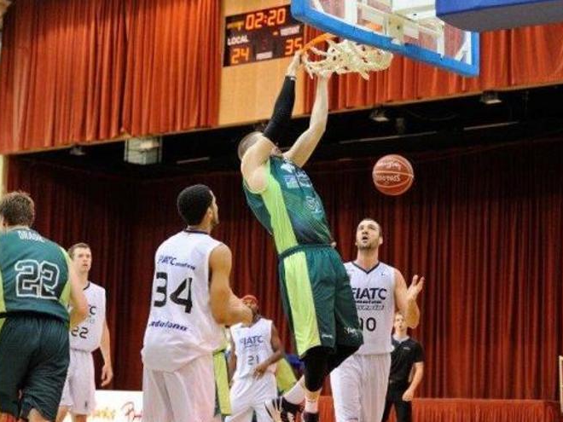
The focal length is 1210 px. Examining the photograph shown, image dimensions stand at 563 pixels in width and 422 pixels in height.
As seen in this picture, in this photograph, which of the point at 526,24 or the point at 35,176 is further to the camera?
the point at 35,176

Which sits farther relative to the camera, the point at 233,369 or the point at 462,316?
the point at 462,316

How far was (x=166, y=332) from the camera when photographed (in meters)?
7.69

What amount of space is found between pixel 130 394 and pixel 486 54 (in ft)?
24.1

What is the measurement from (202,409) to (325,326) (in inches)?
41.4

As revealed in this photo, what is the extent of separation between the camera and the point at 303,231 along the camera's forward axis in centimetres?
833

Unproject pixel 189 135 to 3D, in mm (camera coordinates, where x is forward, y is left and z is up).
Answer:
(25208, 1909, 1581)

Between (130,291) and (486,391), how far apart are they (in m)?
8.81

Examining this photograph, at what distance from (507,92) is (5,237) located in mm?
13043

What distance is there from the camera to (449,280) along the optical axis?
883 inches

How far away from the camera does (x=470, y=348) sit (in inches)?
858

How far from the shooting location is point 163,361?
7664 millimetres

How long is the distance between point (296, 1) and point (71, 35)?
12686mm

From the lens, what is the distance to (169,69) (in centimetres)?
2068

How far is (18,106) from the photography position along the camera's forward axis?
896 inches

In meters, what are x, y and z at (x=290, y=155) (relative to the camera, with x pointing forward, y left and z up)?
(8.92, -0.07, 0.41)

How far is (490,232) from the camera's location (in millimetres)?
21855

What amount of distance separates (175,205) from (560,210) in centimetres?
904

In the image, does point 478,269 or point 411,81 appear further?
point 478,269

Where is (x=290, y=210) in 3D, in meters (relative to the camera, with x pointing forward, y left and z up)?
(8.32, -0.06, 0.01)

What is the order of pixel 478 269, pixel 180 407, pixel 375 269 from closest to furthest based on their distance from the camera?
pixel 180 407
pixel 375 269
pixel 478 269

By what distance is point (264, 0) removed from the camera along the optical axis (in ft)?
64.7

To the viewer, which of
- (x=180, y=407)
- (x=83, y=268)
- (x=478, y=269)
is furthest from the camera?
(x=478, y=269)
